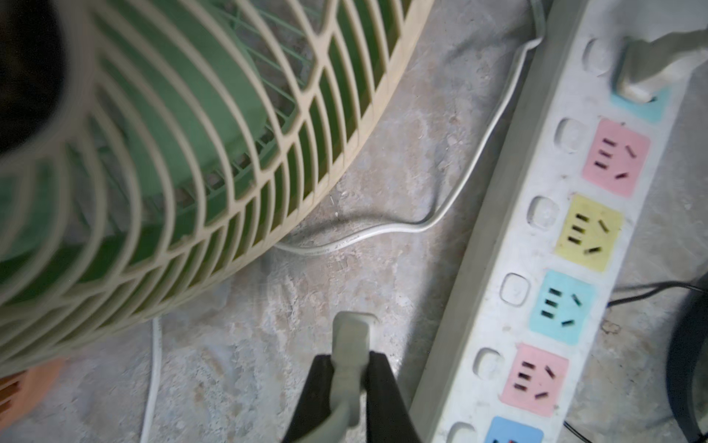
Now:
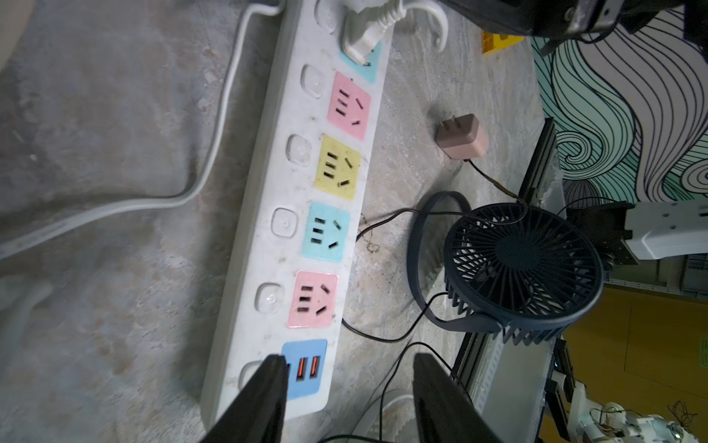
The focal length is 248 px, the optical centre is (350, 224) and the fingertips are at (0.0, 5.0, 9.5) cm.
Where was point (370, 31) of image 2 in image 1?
[679, 63]
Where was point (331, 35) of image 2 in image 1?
[601, 78]
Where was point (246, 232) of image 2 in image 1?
[472, 291]
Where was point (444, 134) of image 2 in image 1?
out of view
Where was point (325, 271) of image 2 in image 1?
[553, 351]
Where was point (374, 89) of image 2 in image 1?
[658, 129]
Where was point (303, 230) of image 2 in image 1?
[534, 301]
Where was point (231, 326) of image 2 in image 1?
[449, 380]
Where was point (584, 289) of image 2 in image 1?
out of view
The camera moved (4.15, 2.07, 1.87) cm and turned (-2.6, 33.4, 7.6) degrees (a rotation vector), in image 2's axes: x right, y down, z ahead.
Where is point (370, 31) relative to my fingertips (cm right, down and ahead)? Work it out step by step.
Match in image 1: (679, 63)
Lens distortion: small
Without the rotation = (679, 63) rotated by (2.6, -33.4, -7.6) degrees = (428, 87)
Shift in x = 428 - 370 = 58 px
Pixels from centre = 428 - 350 = 78 px
Depth = (focal length × move right - pixels from centre × move ahead) / shift = (248 × 4.15 - 78 × 1.87) / 58 = (1029.2 - 145.86) / 58 = 883.34 / 58 = 15.2 cm
Right of the camera ≈ 1.3 cm
Down from the camera ≈ -11.1 cm
From the fingertips = (right, down, depth) - fingertips = (1.3, -11.1, 15.2) - (0.0, 5.0, 9.5) = (1.3, -16.1, 5.7) cm
If I closed now, would that point be between the fingertips? no
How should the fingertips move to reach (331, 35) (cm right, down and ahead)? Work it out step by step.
Match in image 1: (601, 78)
Lens distortion: small
Without the rotation = (601, 78) rotated by (2.6, -33.4, -7.6) degrees = (391, 89)
Shift in x = 391 - 331 = 60 px
Pixels from centre = 391 - 350 = 41 px
Depth = (focal length × move right - pixels from centre × move ahead) / shift = (248 × 4.15 - 41 × 1.87) / 60 = (1029.2 - 76.67) / 60 = 952.53 / 60 = 15.9 cm
Right of the camera ≈ -1.2 cm
Down from the camera ≈ -11.3 cm
From the fingertips = (right, down, depth) - fingertips = (-1.2, -11.3, 15.9) - (0.0, 5.0, 9.5) = (-1.2, -16.3, 6.4) cm
If I closed now, would that point be between the fingertips? no
